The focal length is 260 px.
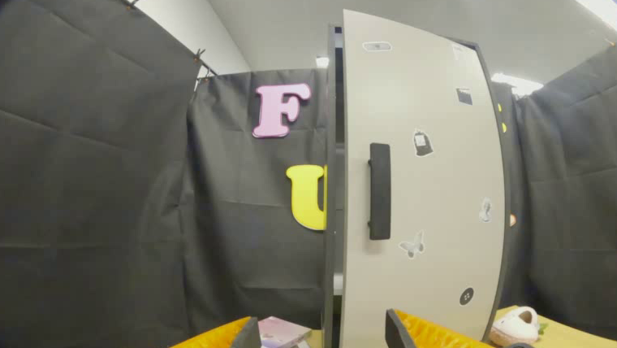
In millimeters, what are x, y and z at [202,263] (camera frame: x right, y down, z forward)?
(-501, 470, 1081)

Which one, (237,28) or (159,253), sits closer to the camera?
(159,253)

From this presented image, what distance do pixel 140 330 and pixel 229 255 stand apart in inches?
22.78

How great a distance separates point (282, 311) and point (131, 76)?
133.4 centimetres

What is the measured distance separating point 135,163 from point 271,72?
96.9 cm

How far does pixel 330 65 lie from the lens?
0.528m

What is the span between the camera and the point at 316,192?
116.6 centimetres

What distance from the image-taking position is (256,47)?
302.0 cm

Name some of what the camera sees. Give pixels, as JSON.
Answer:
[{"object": "tall grey cabinet door", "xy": [422, 193]}, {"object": "black handle", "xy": [379, 191]}]

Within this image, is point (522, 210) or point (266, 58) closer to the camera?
point (522, 210)

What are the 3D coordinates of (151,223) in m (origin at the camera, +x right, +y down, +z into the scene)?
(-0.665, 0.230, 0.934)

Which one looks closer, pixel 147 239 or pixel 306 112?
pixel 147 239

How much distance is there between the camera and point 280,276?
1.038 m

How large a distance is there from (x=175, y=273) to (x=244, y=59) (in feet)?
10.412

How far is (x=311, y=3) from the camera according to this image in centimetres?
222.4

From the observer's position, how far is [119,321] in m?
0.609

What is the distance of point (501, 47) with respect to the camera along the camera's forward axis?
1.986 meters

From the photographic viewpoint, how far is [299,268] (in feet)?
3.423
